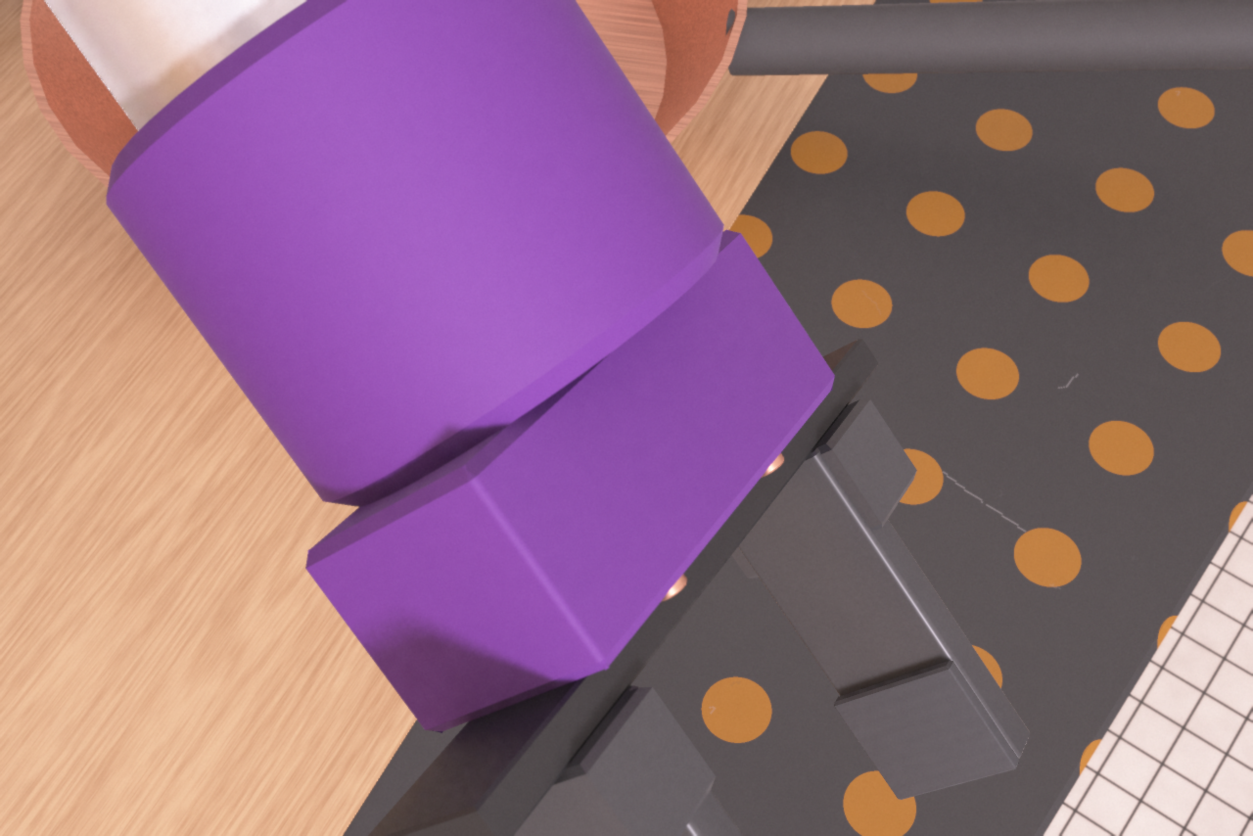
Which one's further back, the spot at (473, 468) or the spot at (708, 81)?
1: the spot at (708, 81)
2: the spot at (473, 468)
1
Tell me the distance between the camera and the spot at (371, 560).
1: 13.5 centimeters
2: 20.5 centimeters
2
From the spot at (433, 426), how far is the spot at (233, 418)?
1: 146.3 centimeters
2: 67.7 centimeters
3: 31.3 centimeters
4: 14.5 centimeters
3
How far is the spot at (433, 426) from where the picture was taken?
1: 95.8 centimeters
2: 210.4 centimeters
3: 19.9 centimeters
4: 43.7 centimeters
3
how far behind the spot at (604, 556), depth-wise, is the spot at (233, 418)?
1: 29.6 centimeters
2: 14.0 centimeters
1
Please tell me the depth of the spot at (847, 27) as seen from the camera.
1: 51.4 centimeters
2: 75.2 centimeters
1
Taking depth into account, what's the distance between the spot at (473, 468) and the spot at (847, 27)?
1: 35.9 centimeters
2: 16.4 centimeters
1
